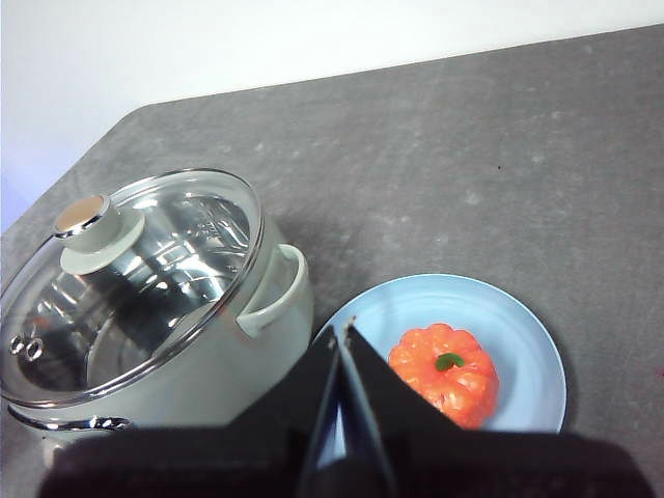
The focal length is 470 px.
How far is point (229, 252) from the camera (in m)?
0.456
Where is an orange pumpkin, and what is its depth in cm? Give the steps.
Location: (437, 358)
Endpoints: (407, 332), (495, 405)
Size in pixels = sqrt((495 - 407)**2 + (405 - 332)**2) = 114 px
Real size ~ 7.6 cm
Depth = focal length * real size / size in pixels = 470 * 7.6 / 114 = 31.3 cm
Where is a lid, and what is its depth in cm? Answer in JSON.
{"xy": [139, 264], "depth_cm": 44.5}
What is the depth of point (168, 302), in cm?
47.1
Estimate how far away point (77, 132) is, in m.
1.118
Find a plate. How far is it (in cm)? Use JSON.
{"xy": [405, 303], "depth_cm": 42.3}
